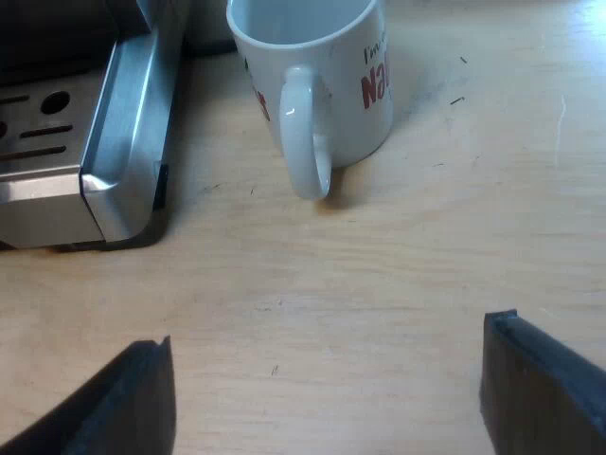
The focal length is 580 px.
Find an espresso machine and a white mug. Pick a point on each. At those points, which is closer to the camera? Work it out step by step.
Espresso machine: at (89, 66), depth ≈ 34.9 cm
White mug: at (314, 54), depth ≈ 27.3 cm
Comparison: 27.3 < 34.9
Answer: white mug
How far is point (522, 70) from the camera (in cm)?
35.8
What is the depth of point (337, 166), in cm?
34.2
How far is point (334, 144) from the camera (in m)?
0.325
